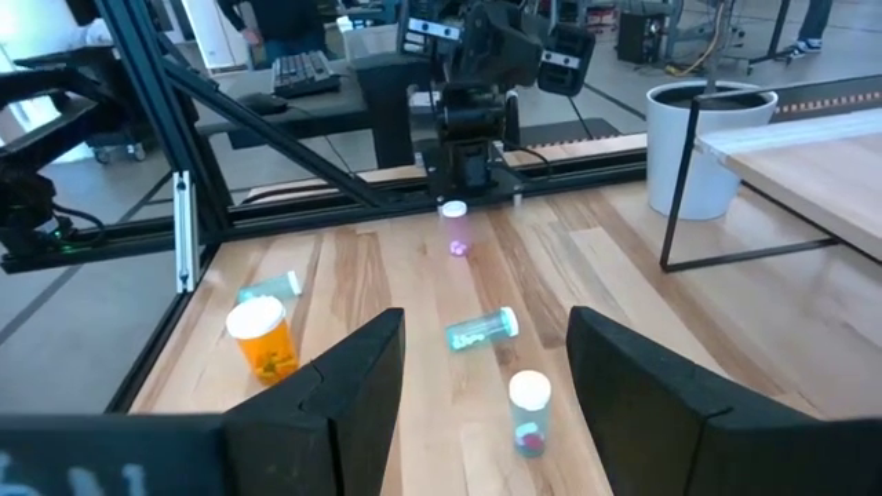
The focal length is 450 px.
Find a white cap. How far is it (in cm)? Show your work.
Pixel: (528, 385)
Endpoints: (509, 391), (550, 391)
Size in the image = 550 − 509 = 41 px
Actual size ≈ 2.6 cm
Distance from the camera = focal length × actual size / size in the image = 450 × 2.6 / 41 = 28.5 cm
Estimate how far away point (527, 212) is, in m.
0.60
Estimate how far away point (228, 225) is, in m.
0.61
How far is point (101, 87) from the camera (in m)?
0.73
